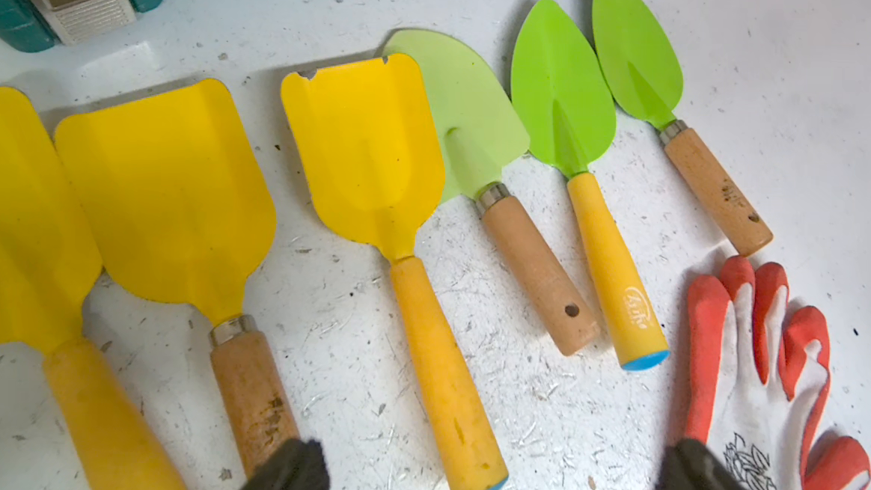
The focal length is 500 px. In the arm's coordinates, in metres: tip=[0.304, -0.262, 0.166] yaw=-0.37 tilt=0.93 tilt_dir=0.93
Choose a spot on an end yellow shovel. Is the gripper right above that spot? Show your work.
End yellow shovel: at (358, 111)
Going straight down, the gripper lands at: (382, 434)
Offset right in the picture ≈ -0.027 m
Offset up in the picture ≈ 0.142 m
Picture right, in the arm's axes = (cos(yaw), sin(yaw)) = (cos(-0.37), sin(-0.37)) = (0.932, -0.362)
Picture up, in the arm's axes = (-sin(yaw), cos(yaw)) = (0.362, 0.932)
Move = offset right × picture right + offset up × picture up = -0.027 × (0.932, -0.362) + 0.142 × (0.362, 0.932) = (0.026, 0.142) m
Target = tip + move = (0.304, -0.262) + (0.026, 0.142) = (0.330, -0.120) m
Distance to move = √(0.026² + 0.142²) = 0.144 m
Lined up (within 0.02 m)? 0.144 ≥ 0.02, so no
